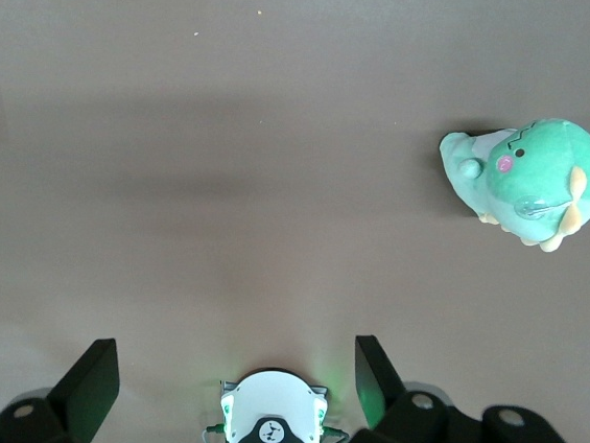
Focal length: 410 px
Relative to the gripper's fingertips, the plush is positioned 27 cm to the right, 5 cm up and 23 cm forward.
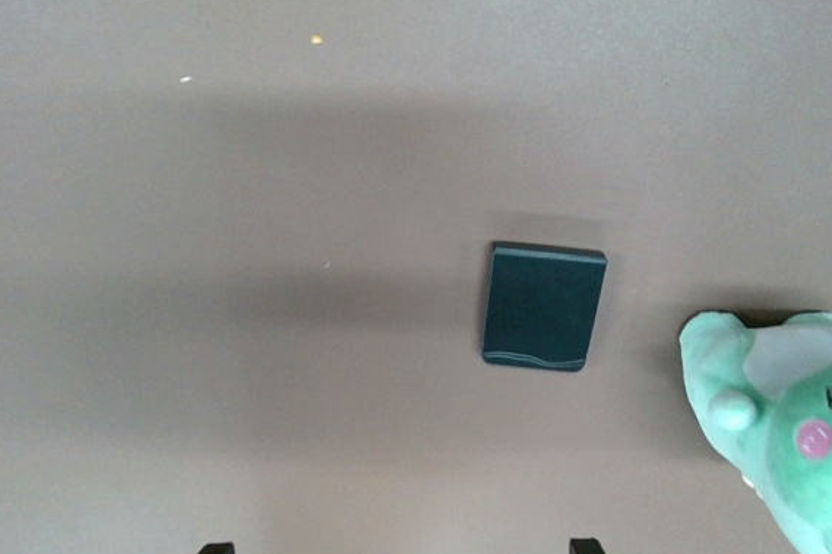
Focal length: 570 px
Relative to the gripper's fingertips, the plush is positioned 18 cm to the right, 2 cm up and 10 cm forward.
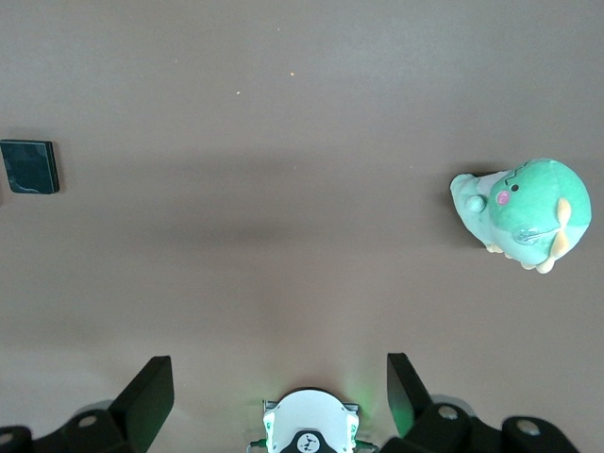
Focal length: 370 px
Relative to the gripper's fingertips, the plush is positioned 26 cm to the right, 5 cm up and 24 cm forward.
